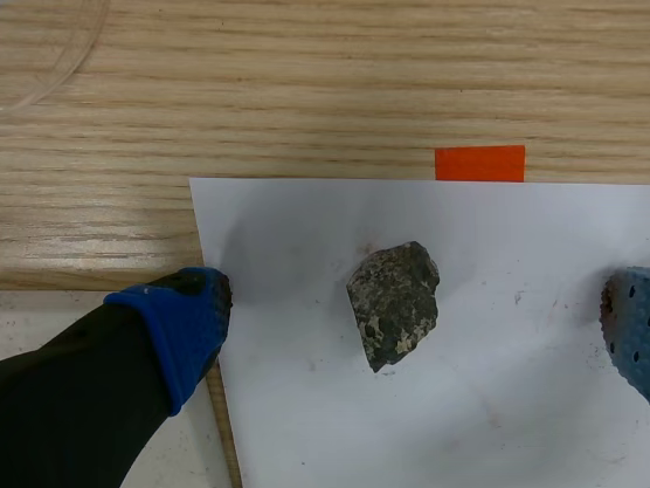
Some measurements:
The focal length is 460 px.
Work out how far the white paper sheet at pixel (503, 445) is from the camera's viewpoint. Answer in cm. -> 14.3
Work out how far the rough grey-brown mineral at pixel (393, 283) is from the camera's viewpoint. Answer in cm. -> 10.4
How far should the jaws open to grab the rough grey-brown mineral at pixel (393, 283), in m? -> 0.019
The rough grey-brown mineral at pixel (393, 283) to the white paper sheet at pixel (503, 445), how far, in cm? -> 7.3
